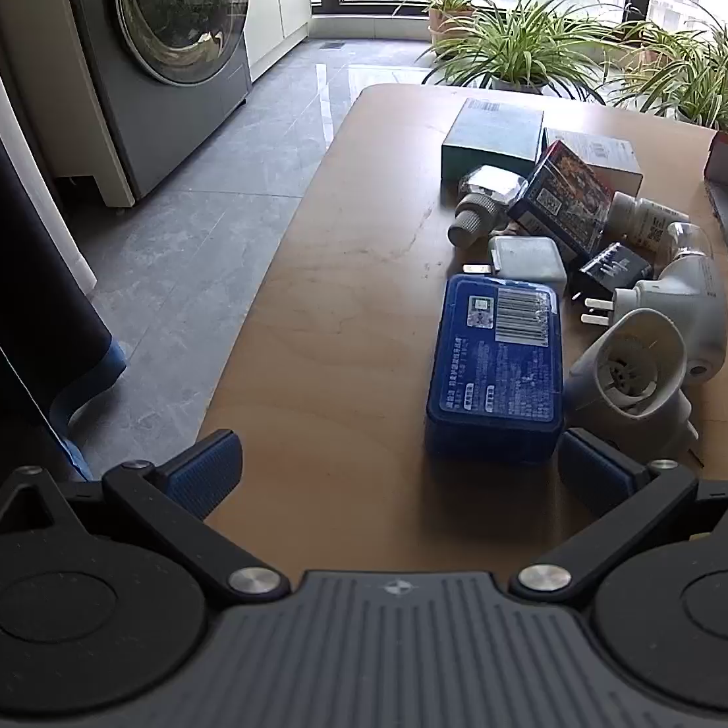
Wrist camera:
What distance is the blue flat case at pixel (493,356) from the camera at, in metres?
0.211
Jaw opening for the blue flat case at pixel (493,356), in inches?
2.2
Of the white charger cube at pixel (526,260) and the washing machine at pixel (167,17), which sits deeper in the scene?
washing machine
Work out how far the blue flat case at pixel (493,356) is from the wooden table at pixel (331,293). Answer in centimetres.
11.2
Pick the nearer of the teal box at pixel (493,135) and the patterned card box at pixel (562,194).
patterned card box
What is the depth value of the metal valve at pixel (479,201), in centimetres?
29.2
